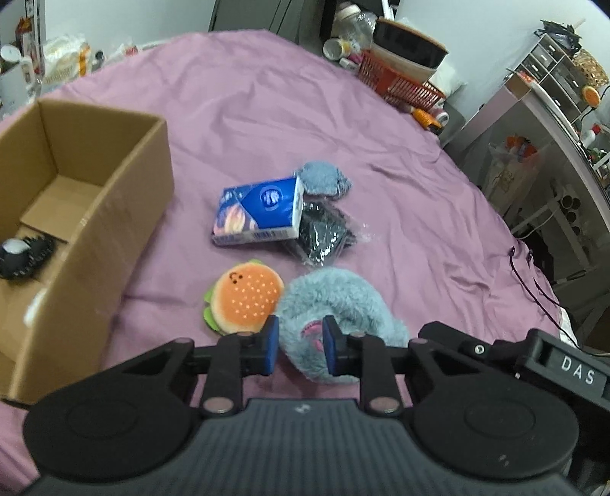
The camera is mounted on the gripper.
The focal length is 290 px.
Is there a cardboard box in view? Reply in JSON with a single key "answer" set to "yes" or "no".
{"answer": "yes"}
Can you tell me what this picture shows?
A black robot gripper is held over a bed with a pinkish-purple sheet, where a few small items and soft toys lie near an open cardboard box.
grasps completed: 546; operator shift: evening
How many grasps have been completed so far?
546 grasps
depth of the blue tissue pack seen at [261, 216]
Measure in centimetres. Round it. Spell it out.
twenty-one centimetres
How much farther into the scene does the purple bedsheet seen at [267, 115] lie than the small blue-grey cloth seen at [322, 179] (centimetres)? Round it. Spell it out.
six centimetres
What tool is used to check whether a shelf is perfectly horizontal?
A spirit level
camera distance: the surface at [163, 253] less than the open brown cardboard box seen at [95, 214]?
no
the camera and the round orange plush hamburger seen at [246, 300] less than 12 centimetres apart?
no
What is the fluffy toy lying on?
The fluffy toy is lying on a pinkish-purple sheet.
